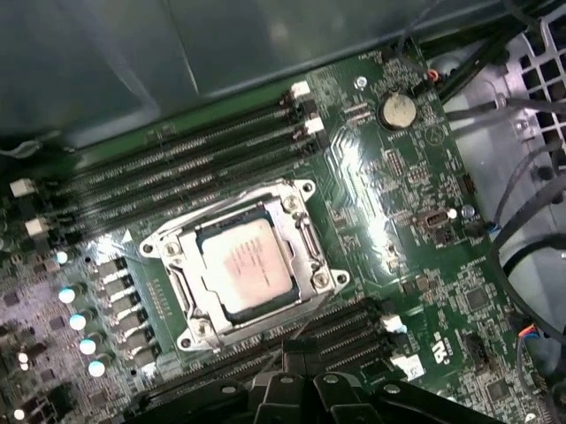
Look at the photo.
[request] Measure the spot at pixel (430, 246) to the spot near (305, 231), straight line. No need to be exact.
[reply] 0.08 meters
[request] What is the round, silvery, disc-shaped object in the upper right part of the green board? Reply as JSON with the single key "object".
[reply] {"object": "coin cell battery"}
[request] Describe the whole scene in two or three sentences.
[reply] The photo looks down into an open metal computer case with a green circuit board inside. A processor sits in a metal socket frame near the middle, with long dark slots on either side of it and black cables along the right. The black gripper reaches in from the bottom edge.
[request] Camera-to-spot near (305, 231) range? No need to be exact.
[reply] 0.20 meters
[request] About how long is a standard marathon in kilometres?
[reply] About 42 kilometres
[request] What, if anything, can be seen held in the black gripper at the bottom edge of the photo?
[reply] Nothing that can be seen
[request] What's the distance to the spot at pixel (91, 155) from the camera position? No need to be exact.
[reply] 0.19 meters
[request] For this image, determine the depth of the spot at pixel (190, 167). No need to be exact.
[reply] 0.19 meters
